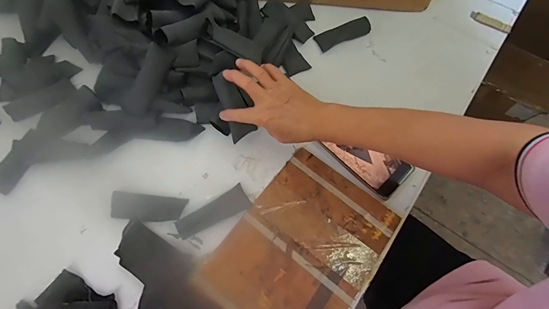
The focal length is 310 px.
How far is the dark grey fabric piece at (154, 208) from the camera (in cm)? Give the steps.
Opposite edges: (111, 204), (182, 211)
True size ≈ 10.4 cm
Size in the image = √((182 − 111)² + (211 − 204)²) = 71 px
Distance = focal length × true size ÷ size in the image = 310 × 10.4 ÷ 71 = 45.4 cm
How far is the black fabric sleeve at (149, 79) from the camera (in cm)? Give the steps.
Opposite edges: (164, 47), (131, 114)
True size ≈ 11.2 cm
Size in the image = √((164 − 131)² + (114 − 47)²) = 75 px
Distance = focal length × true size ÷ size in the image = 310 × 11.2 ÷ 75 = 46.3 cm
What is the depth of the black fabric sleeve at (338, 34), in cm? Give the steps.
Opposite edges: (317, 44), (370, 22)
True size ≈ 10.9 cm
Size in the image = √((370 − 317)² + (44 − 22)²) = 57 px
Distance = focal length × true size ÷ size in the image = 310 × 10.9 ÷ 57 = 59.3 cm
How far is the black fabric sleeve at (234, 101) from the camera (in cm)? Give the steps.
Opposite edges: (220, 72), (243, 137)
True size ≈ 10.6 cm
Size in the image = √((243 − 220)² + (137 − 72)²) = 69 px
Distance = focal length × true size ÷ size in the image = 310 × 10.6 ÷ 69 = 47.6 cm
